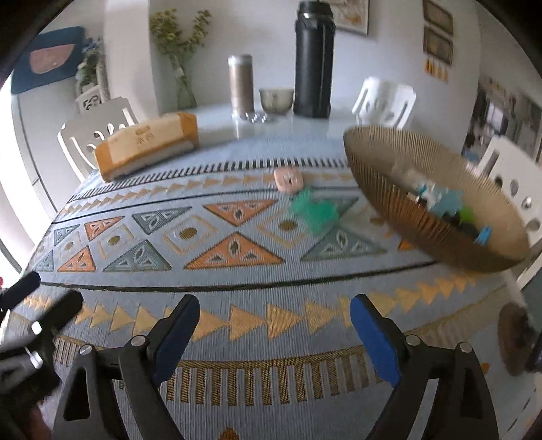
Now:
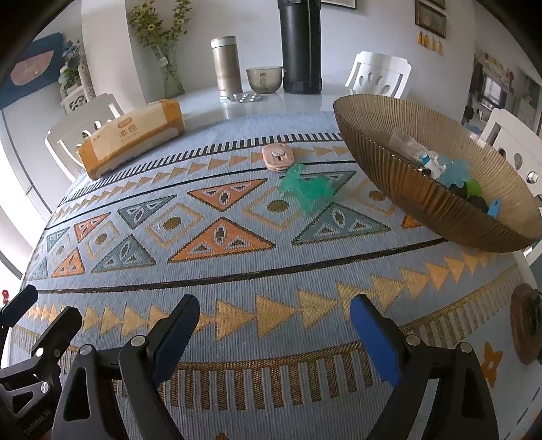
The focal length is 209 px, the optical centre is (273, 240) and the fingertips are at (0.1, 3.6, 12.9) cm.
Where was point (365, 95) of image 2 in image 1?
[371, 127]
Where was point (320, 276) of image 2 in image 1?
[324, 289]
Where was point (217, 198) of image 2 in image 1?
[232, 214]
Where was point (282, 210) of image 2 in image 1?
[291, 229]
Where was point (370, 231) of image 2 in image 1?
[370, 252]
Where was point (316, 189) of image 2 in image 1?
[322, 212]
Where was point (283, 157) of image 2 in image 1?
[293, 181]
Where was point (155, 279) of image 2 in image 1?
[171, 283]
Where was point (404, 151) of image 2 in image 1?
[404, 180]
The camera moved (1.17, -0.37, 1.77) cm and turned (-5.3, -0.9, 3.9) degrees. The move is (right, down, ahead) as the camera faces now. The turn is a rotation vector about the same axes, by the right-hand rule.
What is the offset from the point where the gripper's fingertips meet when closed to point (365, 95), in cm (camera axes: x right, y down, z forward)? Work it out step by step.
In image 1: (371, 127)
Lens distortion: too large to triangulate
Depth ~ 20.5 cm
Right of the camera ~ 12.0 cm
Down from the camera ~ -19.0 cm
From the fingertips = (right, down, depth) - fingertips = (12.0, -19.0, 20.5) - (0.1, 3.6, 12.9) = (11.9, -22.6, 7.6) cm
Between the fingers? no
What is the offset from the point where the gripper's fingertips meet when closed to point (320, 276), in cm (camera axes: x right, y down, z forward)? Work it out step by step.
In image 1: (324, 289)
Lens distortion: too large to triangulate
Depth ~ 13.7 cm
Right of the camera = (x - centre x) * depth / focal length = (320 - 273) * 13.7 / 209 = 3.1 cm
Down from the camera = (y - centre y) * depth / focal length = (276 - 240) * 13.7 / 209 = 2.4 cm
From the fingertips = (right, down, depth) - fingertips = (3.1, 2.4, 13.7) - (0.1, 3.6, 12.9) = (3.0, -1.2, 0.8) cm
Between the fingers? maybe
